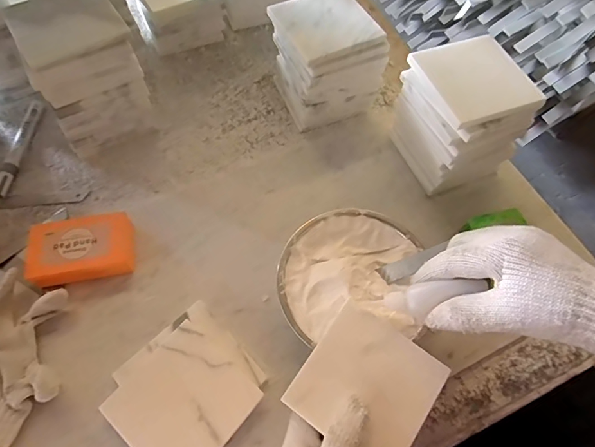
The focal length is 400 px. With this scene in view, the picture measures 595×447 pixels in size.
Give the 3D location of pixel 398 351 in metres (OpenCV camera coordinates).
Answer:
(0.083, 0.104, 0.333)

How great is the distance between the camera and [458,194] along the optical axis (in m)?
0.477

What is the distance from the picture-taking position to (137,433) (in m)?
0.341

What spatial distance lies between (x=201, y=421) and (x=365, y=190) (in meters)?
0.294

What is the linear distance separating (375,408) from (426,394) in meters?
0.043

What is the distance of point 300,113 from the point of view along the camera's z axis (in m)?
0.500

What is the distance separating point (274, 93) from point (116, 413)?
42.0 cm

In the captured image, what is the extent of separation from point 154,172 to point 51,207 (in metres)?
0.122

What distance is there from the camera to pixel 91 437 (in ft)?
1.171

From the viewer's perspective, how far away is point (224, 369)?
0.364 meters

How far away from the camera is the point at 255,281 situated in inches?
16.53

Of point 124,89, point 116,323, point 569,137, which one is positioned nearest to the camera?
point 116,323

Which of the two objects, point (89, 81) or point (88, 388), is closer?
point (88, 388)

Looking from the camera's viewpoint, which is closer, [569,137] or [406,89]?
[406,89]

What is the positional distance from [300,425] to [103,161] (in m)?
0.382

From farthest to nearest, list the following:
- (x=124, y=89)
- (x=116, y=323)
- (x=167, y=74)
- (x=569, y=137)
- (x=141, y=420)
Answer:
1. (x=569, y=137)
2. (x=167, y=74)
3. (x=124, y=89)
4. (x=116, y=323)
5. (x=141, y=420)

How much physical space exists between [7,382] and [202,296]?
179 mm

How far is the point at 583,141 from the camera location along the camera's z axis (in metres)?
1.637

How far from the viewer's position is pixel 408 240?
40.6cm

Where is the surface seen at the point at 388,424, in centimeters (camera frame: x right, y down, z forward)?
(7.0, 15.5, 31.5)

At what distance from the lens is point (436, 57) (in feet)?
1.300

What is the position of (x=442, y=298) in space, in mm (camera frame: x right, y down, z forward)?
(115, 59, 319)

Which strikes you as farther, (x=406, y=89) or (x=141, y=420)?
(x=406, y=89)
